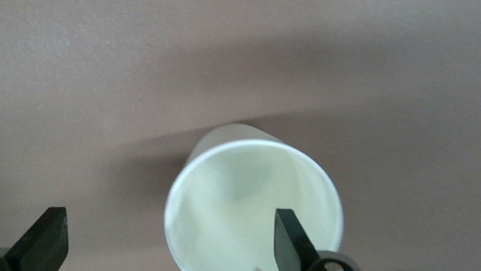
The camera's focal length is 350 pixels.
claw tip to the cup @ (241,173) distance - 8.1cm.
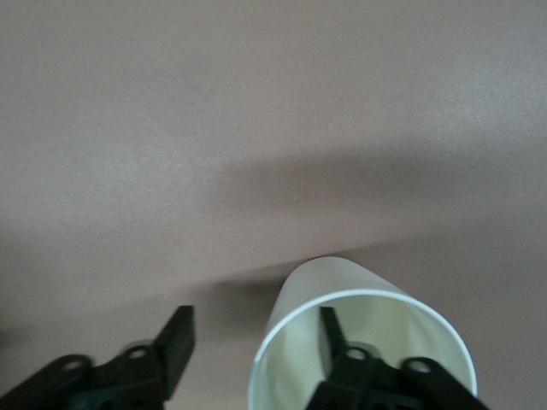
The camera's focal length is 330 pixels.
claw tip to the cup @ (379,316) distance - 7.3cm.
